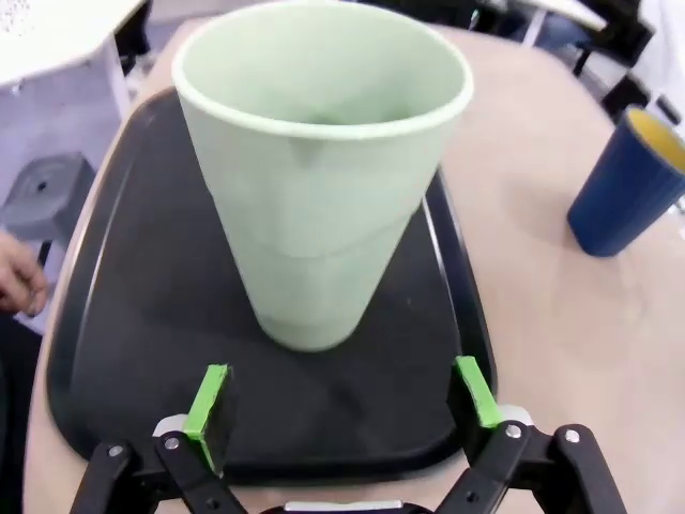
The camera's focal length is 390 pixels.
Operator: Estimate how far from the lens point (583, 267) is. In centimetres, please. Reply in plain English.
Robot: Approximately 28 cm.
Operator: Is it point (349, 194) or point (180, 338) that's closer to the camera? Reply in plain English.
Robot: Point (349, 194) sits closer.
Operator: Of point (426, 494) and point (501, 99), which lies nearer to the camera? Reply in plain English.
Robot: Should be point (426, 494).
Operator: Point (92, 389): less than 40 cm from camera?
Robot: Yes
